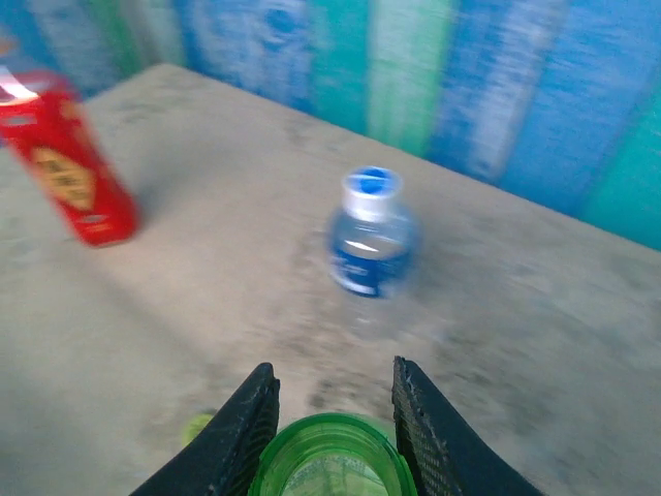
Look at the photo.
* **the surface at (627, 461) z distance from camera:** 287 millimeters
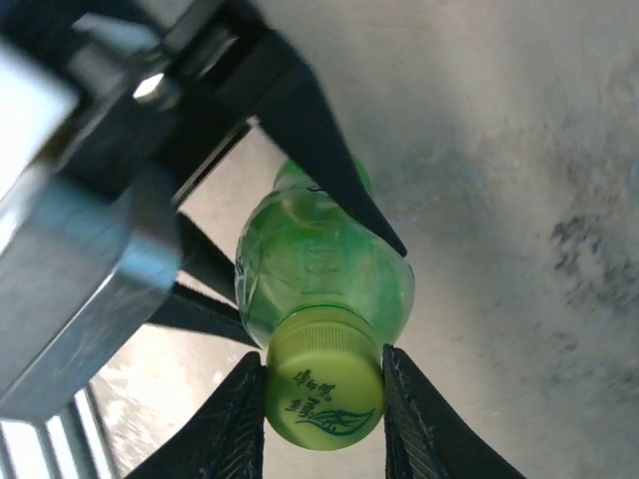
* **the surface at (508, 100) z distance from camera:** 323 millimeters
